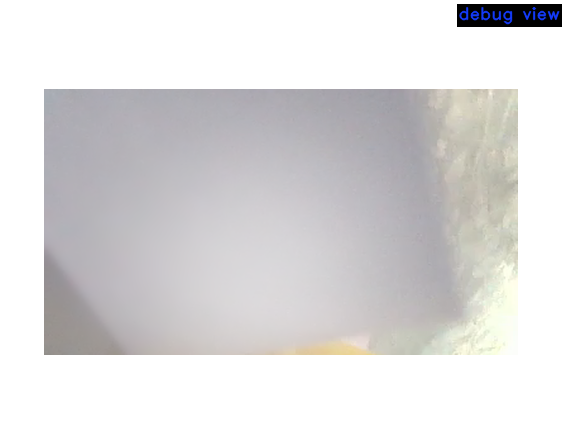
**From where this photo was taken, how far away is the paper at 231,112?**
Its depth is about 6.0 cm.

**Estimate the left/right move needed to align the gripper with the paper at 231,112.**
Probably 0.5 cm to the left.

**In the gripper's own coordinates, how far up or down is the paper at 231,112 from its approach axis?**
You need 5.1 cm up.

